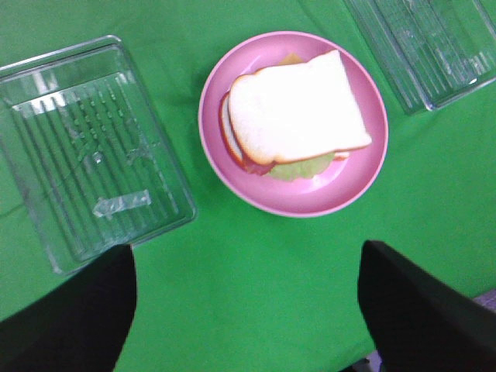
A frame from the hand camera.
[request] Let's figure out how wide the plate at (321, 195) is. (Unit: centimeters) Leave out the unit.
[reply] 20.8
[request] distance camera the plate at (321, 195)
(Unit: centimeters) Leave out the unit.
[reply] 42.1
[request] What's the z-distance of the bread at (293, 112) from the camera (centimeters)? Leave out the unit.
[reply] 38.2
[request] Not the length, the width: how wide is the bread at (293, 112) (centimeters)? Leave out the unit.
[reply] 13.0
[request] how far away is the bread at (293, 112) from the plate at (321, 195)
(Unit: centimeters) Leave out the unit.
[reply] 10.1
